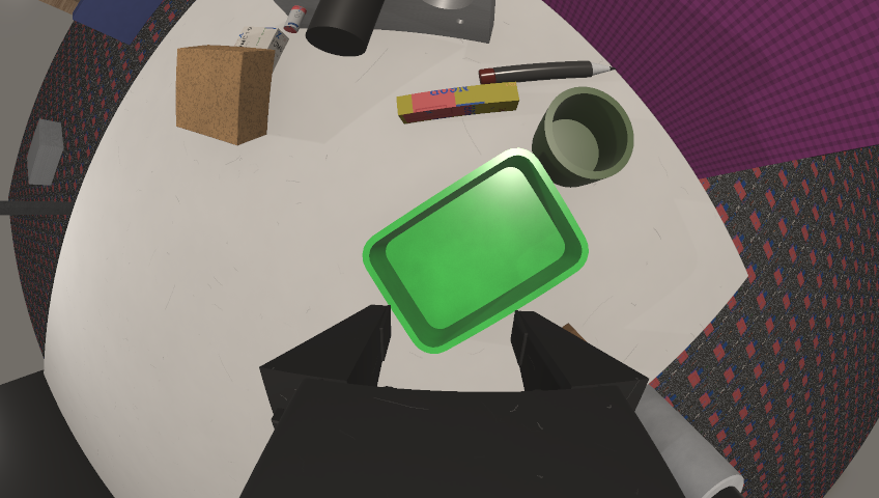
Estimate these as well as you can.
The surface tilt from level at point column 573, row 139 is 0 degrees.
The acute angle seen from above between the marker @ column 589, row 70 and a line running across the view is 9 degrees.
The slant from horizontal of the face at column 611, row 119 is 90 degrees.
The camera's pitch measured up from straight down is 7 degrees.
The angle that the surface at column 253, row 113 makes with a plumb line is 0 degrees.
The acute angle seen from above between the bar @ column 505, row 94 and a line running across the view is 7 degrees.
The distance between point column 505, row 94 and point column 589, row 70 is 7.9 centimetres.
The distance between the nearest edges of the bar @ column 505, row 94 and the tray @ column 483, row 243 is 4.2 centimetres.
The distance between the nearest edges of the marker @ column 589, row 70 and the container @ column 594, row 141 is 3.0 centimetres.
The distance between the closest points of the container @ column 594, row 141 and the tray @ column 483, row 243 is 0.7 centimetres.
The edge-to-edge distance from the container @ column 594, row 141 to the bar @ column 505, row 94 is 2.1 centimetres.
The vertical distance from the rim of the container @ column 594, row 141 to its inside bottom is 5.3 centimetres.
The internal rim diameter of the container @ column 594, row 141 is 5.3 centimetres.
